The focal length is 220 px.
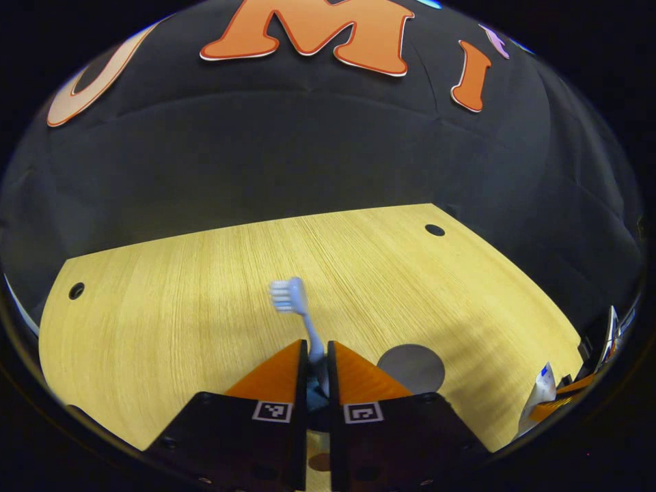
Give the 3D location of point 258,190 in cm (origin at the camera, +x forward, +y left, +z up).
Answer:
(39.8, 13.4, 12.4)

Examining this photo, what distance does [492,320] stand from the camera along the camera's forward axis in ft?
0.931

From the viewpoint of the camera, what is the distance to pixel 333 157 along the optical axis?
404mm

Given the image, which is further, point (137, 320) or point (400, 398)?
point (137, 320)

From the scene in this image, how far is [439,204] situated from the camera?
0.628 meters

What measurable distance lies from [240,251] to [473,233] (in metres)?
0.587

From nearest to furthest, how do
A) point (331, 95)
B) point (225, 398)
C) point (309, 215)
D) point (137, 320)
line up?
point (225, 398), point (137, 320), point (331, 95), point (309, 215)

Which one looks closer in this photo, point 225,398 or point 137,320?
point 225,398

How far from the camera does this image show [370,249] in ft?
1.369

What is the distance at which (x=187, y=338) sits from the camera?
219 millimetres

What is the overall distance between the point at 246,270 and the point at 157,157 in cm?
28.3

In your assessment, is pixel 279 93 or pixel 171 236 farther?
pixel 171 236

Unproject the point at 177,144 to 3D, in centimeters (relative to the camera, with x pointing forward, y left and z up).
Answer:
(26.5, 25.0, 19.7)

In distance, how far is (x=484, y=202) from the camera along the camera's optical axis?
0.687 m

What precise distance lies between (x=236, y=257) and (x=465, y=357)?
0.416 m

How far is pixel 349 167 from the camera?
1.430 feet

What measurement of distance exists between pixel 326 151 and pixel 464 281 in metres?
0.391

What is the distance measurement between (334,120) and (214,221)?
12.96 inches

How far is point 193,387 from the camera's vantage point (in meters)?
0.164

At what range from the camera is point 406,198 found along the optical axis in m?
0.562

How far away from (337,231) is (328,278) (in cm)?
14.6

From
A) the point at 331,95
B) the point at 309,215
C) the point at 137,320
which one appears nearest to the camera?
the point at 137,320

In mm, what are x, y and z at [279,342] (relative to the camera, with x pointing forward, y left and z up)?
(242, 59, -136)
